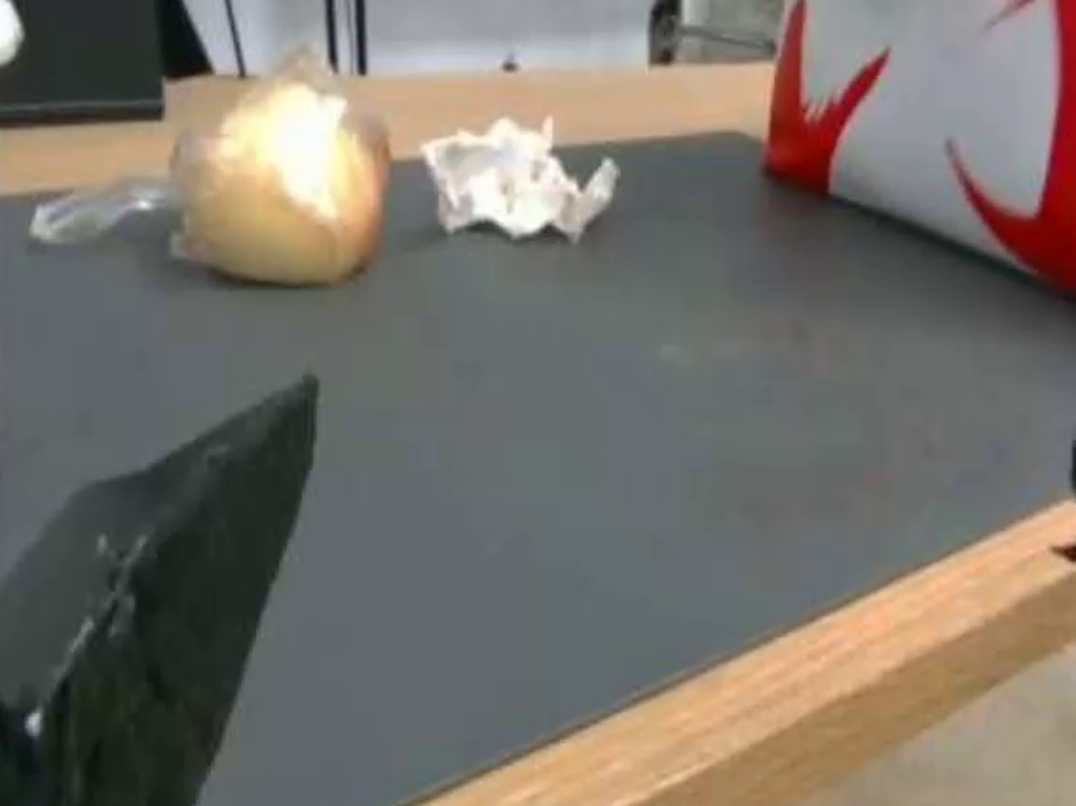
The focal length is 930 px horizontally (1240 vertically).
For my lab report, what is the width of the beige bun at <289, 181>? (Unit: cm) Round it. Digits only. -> 8
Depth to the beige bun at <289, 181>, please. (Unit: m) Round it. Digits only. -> 0.37
